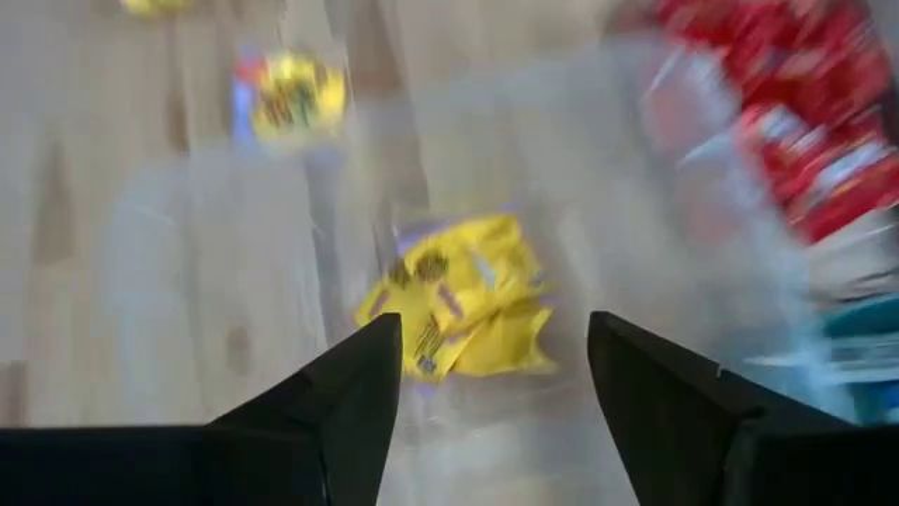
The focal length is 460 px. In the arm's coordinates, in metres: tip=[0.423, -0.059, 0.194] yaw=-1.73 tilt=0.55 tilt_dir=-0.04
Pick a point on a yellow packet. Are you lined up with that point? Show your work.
Yellow packet: pixel (500, 352)
Where the gripper would land: (495, 334)
Error right in the picture: about 0.004 m
Error up in the picture: about -0.012 m
Picture right, in the arm's axes = (cos(yaw), sin(yaw)) = (cos(-1.73), sin(-1.73)) = (-0.159, -0.987)
Picture up, in the arm's axes = (-sin(yaw), cos(yaw)) = (0.987, -0.159)
Move = error right * picture right + error up * picture up = 0.004 * (-0.159, -0.987) + (-0.012) * (0.987, -0.159) = (-0.012, -0.002) m
New position = tip + move = (0.423, -0.059) + (-0.012, -0.002) = (0.411, -0.061) m
Length of the move = sqrt((-0.012)^2 + (-0.002)^2) = 0.012 m
Lined up (within 0.02 m)? 0.012 < 0.02, so yes
